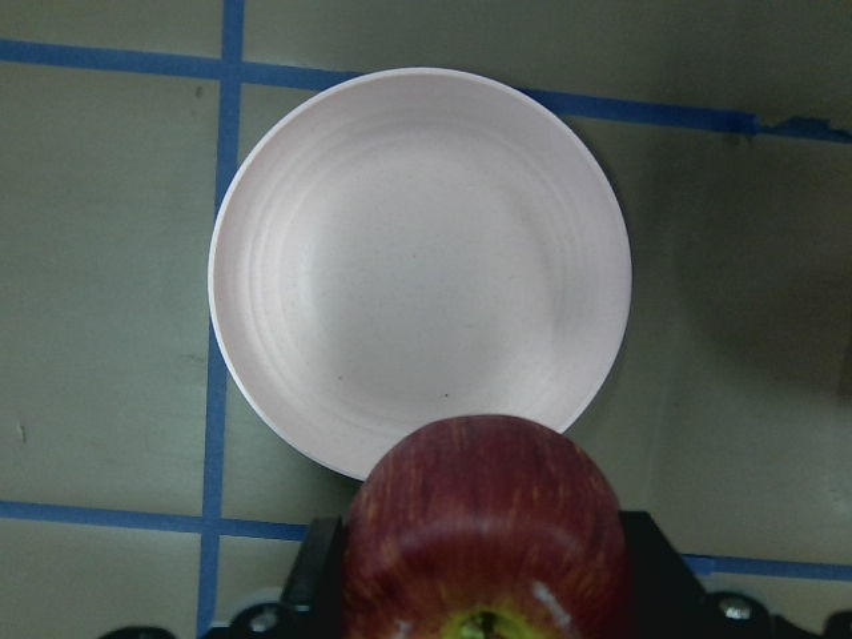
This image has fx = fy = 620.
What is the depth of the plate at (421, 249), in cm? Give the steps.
True size ≈ 19.9 cm
Edge pixels: (211, 313), (621, 215)
Size in pixels = √((621 - 211)² + (313 - 215)²) = 422 px
Distance = focal length × true size / size in pixels = 620 × 19.9 / 422 = 29.2 cm
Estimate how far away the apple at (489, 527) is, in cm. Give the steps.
True size ≈ 6.7 cm
Edge pixels: (346, 527), (621, 527)
Size in pixels = 621 - 346 = 275 px
Distance = focal length × true size / size in pixels = 620 × 6.7 / 275 = 15.1 cm
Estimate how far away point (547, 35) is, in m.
0.30
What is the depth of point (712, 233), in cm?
31.8
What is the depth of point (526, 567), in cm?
13.6
